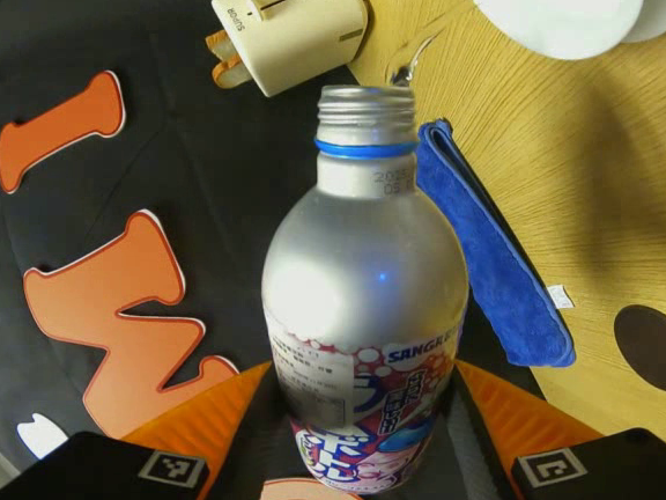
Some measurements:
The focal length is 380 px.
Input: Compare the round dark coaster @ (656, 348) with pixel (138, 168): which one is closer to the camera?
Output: the round dark coaster @ (656, 348)
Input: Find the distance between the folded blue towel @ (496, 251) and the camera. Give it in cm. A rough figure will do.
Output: ~36 cm
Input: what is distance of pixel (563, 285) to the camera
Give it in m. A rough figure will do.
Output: ~0.30 m
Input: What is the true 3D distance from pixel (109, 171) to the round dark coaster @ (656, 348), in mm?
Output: ~729 mm
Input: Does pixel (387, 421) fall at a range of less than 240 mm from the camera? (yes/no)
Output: yes
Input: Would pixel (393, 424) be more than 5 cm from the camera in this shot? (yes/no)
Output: yes
